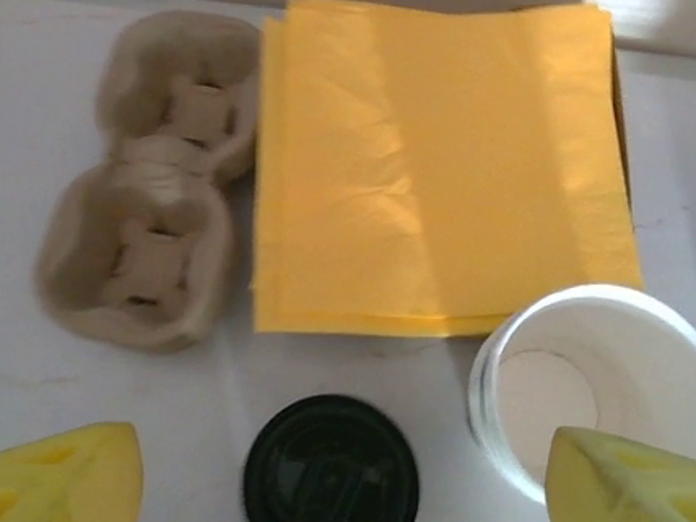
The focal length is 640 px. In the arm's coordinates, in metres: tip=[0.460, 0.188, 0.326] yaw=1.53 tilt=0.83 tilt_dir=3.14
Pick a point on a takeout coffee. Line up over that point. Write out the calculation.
Takeout coffee: pixel (332, 485)
Spot straight below the gripper: (361, 463)
Gap right in the image ≈ -0.016 m
Gap up in the image ≈ -0.011 m
Image right, in the arm's axes = (cos(yaw), sin(yaw)) = (cos(1.53), sin(1.53)) = (0.041, 0.999)
Image up, in the arm's axes = (-sin(yaw), cos(yaw)) = (-0.999, 0.041)
Move = gap right × image right + gap up × image up = -0.016 × (0.041, 0.999) + (-0.011) × (-0.999, 0.041) = (0.010, -0.016) m
Goal = tip + move = (0.460, 0.188) + (0.010, -0.016) = (0.470, 0.172) m
Length of the move = √(0.010² + (-0.016)²) = 0.019 m
Lined up before the move (within 0.02 m)? 0.019 < 0.02, so yes
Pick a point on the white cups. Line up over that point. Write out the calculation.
White cups: pixel (600, 391)
Spot straight below the gripper: (361, 463)
Gap right in the image ≈ 0.125 m
Gap up in the image ≈ 0.036 m
Image right, in the arm's axes = (cos(yaw), sin(yaw)) = (cos(1.53), sin(1.53)) = (0.041, 0.999)
Image up, in the arm's axes = (-sin(yaw), cos(yaw)) = (-0.999, 0.041)
Move = gap right × image right + gap up × image up = 0.125 × (0.041, 0.999) + 0.036 × (-0.999, 0.041) = (-0.031, 0.126) m
Goal = tip + move = (0.460, 0.188) + (-0.031, 0.126) = (0.429, 0.314) m
Length of the move = √((-0.031)² + 0.126²) = 0.130 m
Lined up before the move (within 0.02 m)? 0.130 ≥ 0.02, so no
